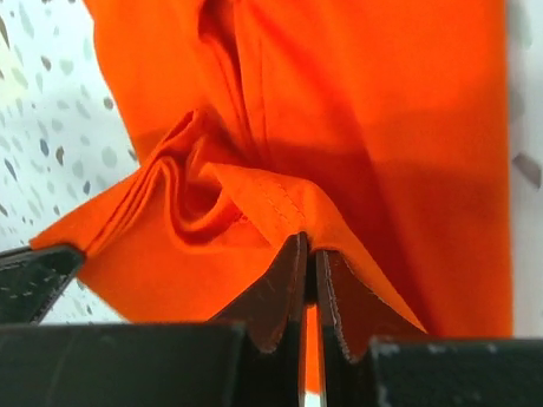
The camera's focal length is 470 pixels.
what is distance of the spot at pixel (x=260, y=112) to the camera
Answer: Approximately 19.6 centimetres.
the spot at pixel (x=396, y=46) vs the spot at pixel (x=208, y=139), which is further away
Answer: The spot at pixel (x=208, y=139).
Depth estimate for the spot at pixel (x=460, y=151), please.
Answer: Approximately 15.4 centimetres.
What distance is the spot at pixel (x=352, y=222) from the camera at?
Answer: Approximately 19.0 centimetres.
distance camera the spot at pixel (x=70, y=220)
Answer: Approximately 22.7 centimetres.
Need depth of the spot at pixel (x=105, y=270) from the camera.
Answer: Approximately 24.7 centimetres.
